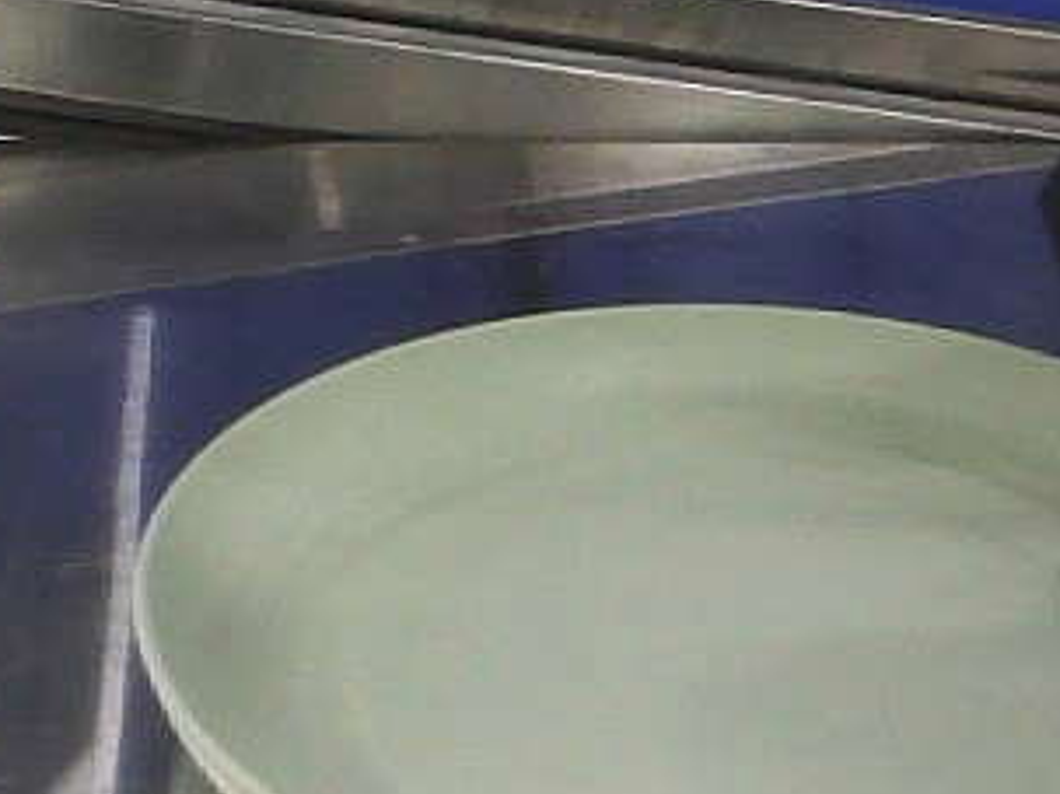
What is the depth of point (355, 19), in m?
0.70
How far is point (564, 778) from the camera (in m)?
0.30
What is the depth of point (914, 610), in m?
0.35
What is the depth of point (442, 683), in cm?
32.6
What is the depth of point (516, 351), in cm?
41.2
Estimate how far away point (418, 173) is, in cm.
67.6
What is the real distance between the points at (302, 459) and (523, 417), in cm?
6.1
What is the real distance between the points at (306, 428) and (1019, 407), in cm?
16.1
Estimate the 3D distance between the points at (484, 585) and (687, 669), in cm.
5.3
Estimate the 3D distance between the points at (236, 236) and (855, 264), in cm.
27.0
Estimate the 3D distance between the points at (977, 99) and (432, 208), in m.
0.22
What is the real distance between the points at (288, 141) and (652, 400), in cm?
29.7
